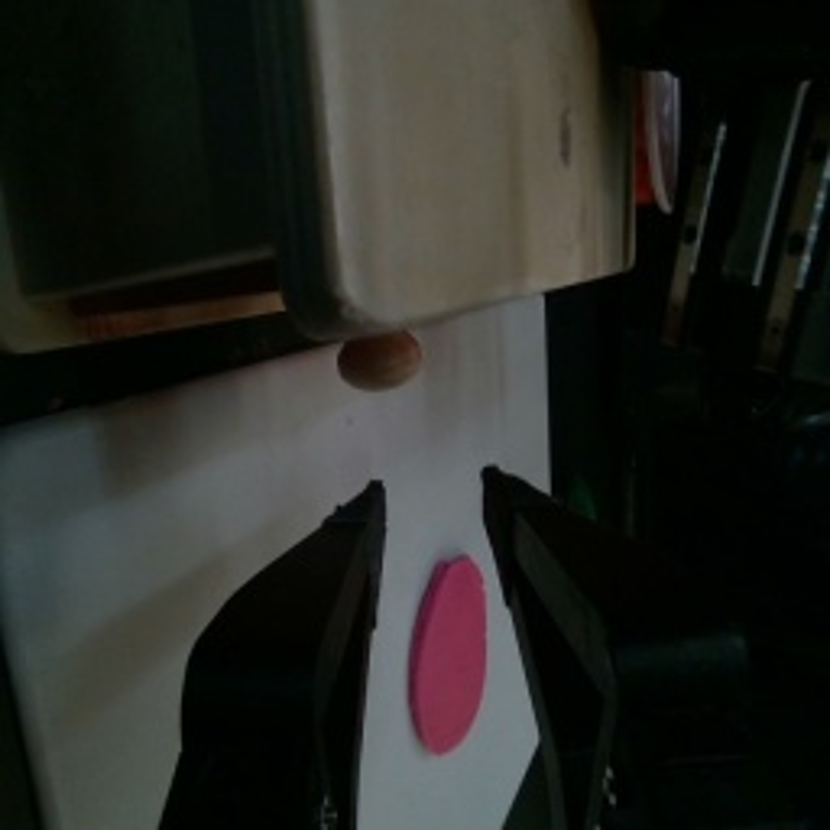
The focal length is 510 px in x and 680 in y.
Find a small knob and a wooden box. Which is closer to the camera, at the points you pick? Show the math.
Small knob: pixel (377, 358), depth ≈ 14.1 cm
Wooden box: pixel (439, 147), depth ≈ 6.5 cm
Depths: 6.5 < 14.1
Closer to the camera: wooden box
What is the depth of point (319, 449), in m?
0.202
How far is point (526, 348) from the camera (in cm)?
37.5
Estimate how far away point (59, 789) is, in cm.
12.9
